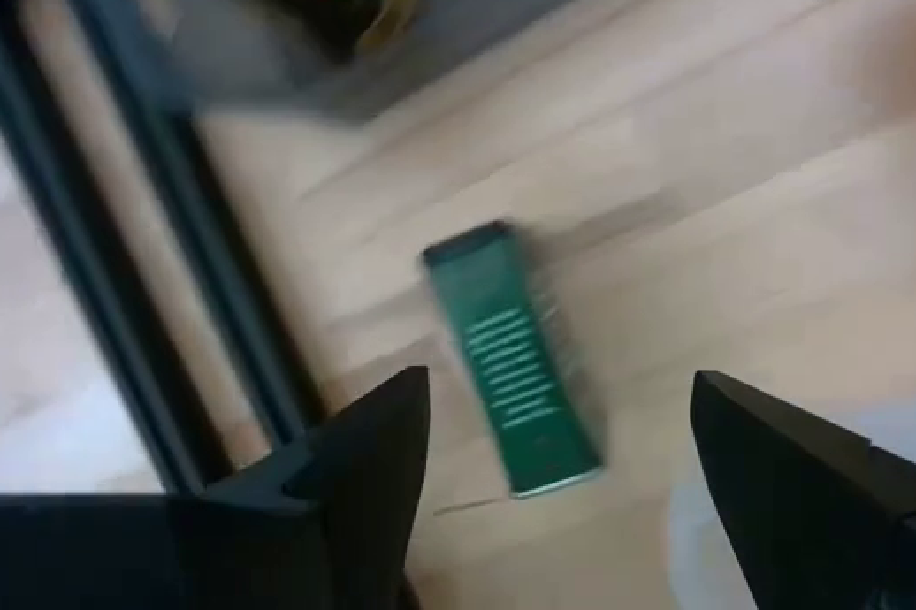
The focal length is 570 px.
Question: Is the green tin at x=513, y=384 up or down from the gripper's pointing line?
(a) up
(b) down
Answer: b

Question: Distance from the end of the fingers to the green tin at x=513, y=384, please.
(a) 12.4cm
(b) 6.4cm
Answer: b

